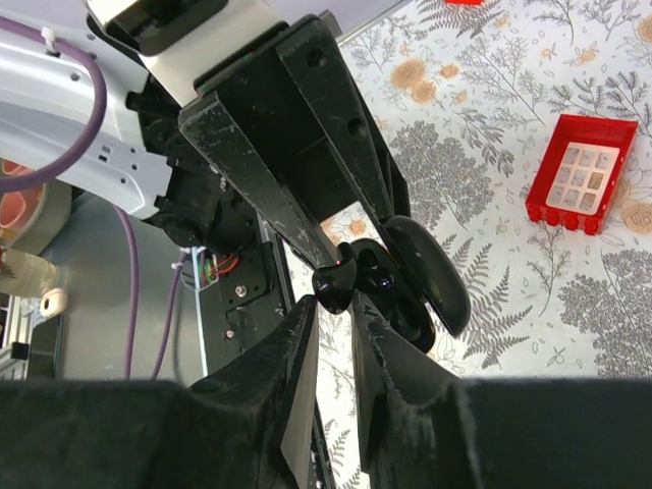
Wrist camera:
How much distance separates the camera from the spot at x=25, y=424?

1.3 inches.

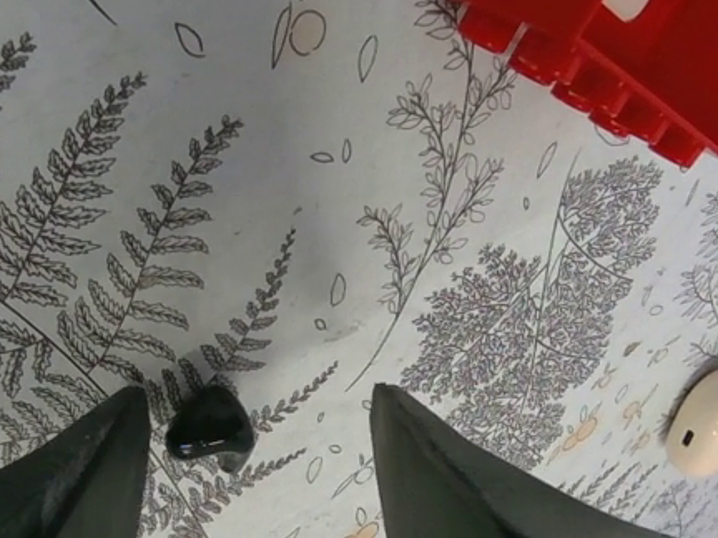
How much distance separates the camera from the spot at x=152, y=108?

4.5 inches.

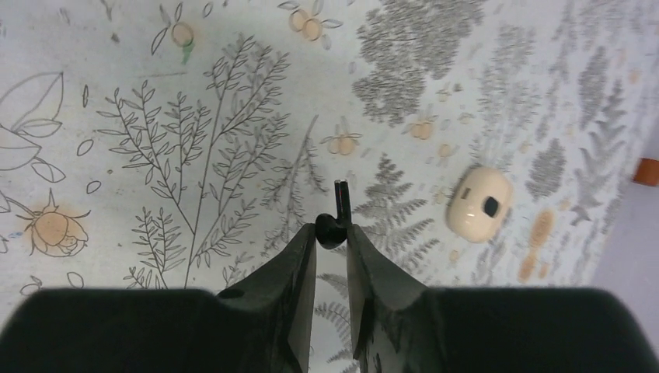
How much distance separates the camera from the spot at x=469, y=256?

10.9 inches.

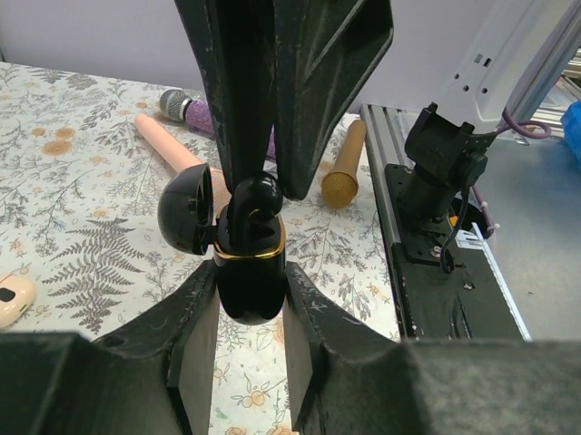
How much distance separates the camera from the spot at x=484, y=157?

17.9 inches.

